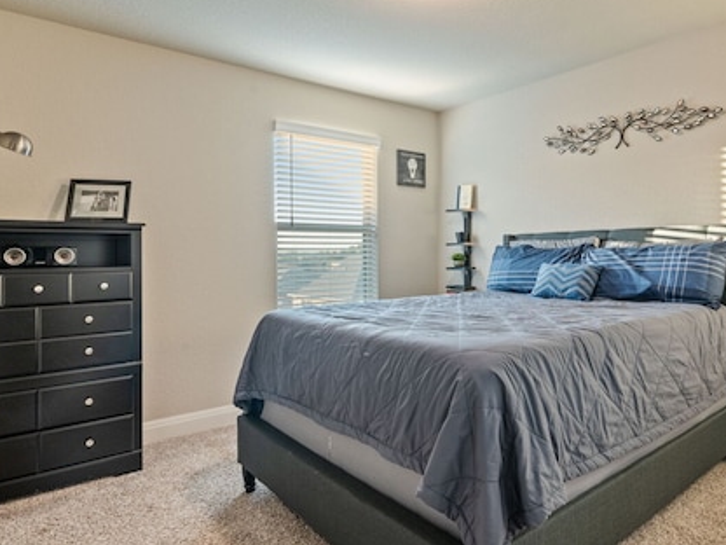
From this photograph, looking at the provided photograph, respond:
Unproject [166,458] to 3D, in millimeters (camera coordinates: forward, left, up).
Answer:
(3043, 1070, -1033)

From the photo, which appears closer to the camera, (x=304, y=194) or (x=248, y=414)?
(x=248, y=414)

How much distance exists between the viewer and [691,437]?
2.05m

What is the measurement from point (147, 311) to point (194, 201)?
0.75 metres

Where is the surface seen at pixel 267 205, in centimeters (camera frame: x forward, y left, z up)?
(375, 66, 49)

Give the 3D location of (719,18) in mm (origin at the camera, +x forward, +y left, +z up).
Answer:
(2511, -2011, 1432)

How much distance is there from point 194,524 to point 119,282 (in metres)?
1.29

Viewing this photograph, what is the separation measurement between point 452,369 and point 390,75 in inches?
112

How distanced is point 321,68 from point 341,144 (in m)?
0.63

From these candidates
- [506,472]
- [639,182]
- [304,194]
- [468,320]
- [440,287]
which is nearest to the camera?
[506,472]

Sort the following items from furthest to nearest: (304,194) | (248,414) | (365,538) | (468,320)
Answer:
1. (304,194)
2. (248,414)
3. (468,320)
4. (365,538)

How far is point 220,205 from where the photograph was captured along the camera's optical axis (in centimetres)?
357

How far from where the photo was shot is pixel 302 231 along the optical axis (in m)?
3.93

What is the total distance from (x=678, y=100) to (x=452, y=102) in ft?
6.41

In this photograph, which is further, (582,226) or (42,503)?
(582,226)

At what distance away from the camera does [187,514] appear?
237 centimetres

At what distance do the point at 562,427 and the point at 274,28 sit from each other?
265cm

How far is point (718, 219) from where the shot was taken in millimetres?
2645

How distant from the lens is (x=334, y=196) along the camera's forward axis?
4.04m

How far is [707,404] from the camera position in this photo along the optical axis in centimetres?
215

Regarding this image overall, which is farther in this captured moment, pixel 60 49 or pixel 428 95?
pixel 428 95

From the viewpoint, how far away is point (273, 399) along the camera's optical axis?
2.32 metres

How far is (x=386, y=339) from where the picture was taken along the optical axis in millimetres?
1754
